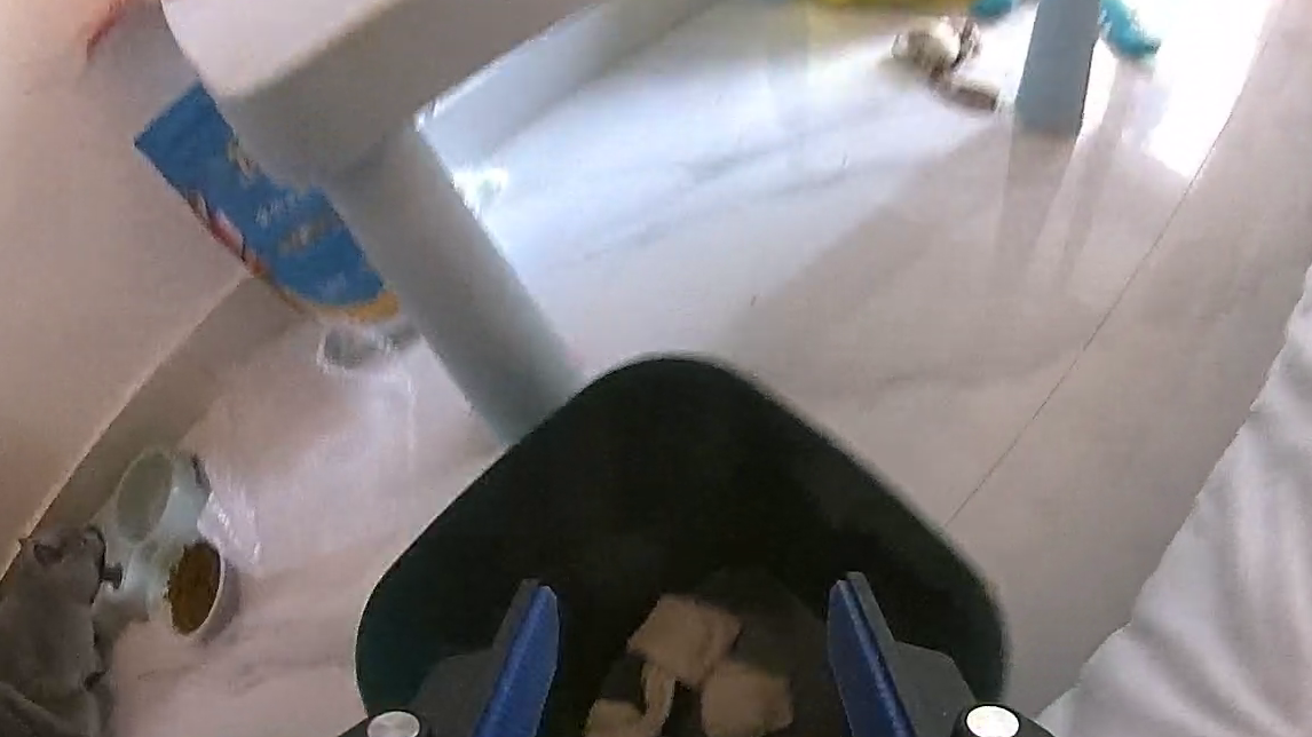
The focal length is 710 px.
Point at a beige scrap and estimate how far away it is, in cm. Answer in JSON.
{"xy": [684, 636], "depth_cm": 49.1}
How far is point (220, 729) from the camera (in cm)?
53.9
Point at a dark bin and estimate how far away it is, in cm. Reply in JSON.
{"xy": [671, 470], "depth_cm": 37.9}
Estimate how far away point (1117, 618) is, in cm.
46.0
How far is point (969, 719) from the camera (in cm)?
7.4
